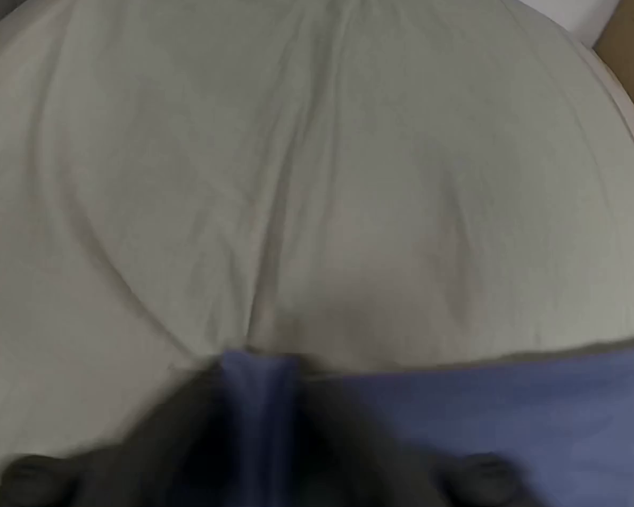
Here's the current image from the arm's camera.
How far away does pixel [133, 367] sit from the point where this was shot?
Around 10.1 centimeters.
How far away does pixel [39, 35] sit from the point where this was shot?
Around 17.4 centimeters.
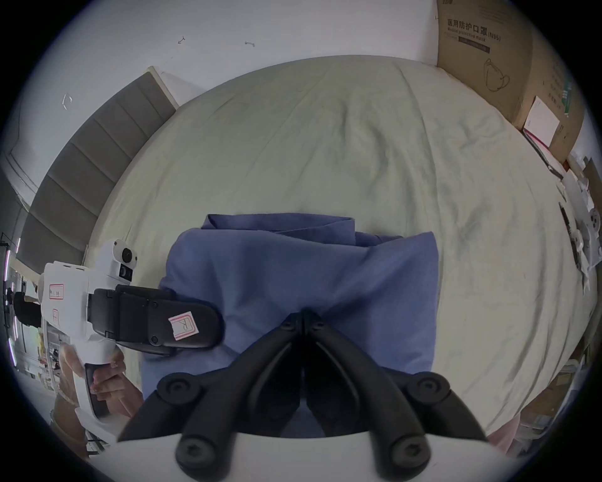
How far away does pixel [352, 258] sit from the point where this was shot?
Around 12.1 centimeters.
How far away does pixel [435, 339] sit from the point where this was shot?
Around 9.3 centimeters.
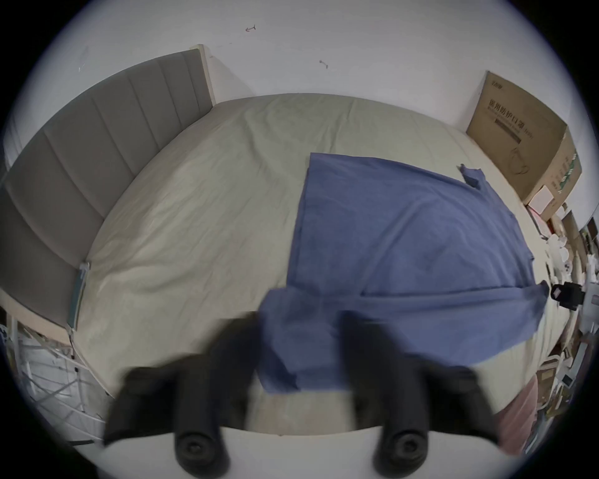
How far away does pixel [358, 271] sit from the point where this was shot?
Around 21.1 centimeters.
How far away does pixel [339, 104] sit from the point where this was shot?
Around 57.0 centimeters.
